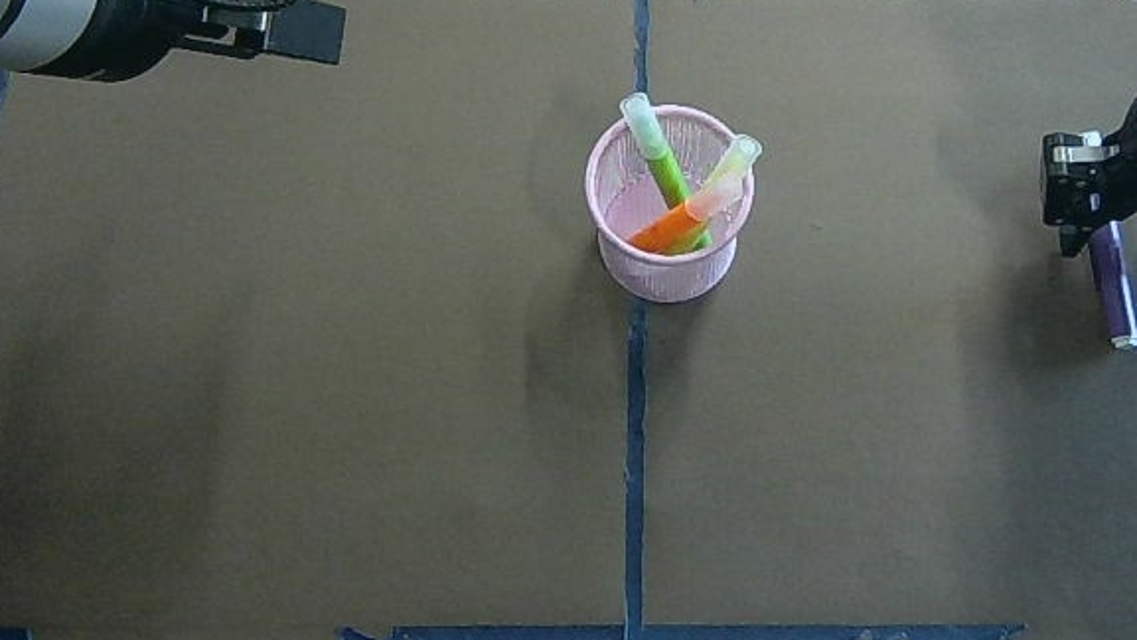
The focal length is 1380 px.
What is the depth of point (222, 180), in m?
0.849
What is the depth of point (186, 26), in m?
0.590
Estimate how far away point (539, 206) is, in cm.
84.6
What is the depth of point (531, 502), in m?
0.784
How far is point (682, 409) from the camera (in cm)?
79.6
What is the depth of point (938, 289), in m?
0.827
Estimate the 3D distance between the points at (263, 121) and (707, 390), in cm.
32.3
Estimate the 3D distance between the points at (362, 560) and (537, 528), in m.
0.098
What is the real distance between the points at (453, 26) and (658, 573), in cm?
36.1
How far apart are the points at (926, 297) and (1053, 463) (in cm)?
11.8
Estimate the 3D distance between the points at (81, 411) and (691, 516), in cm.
35.5
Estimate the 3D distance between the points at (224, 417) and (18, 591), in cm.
14.0
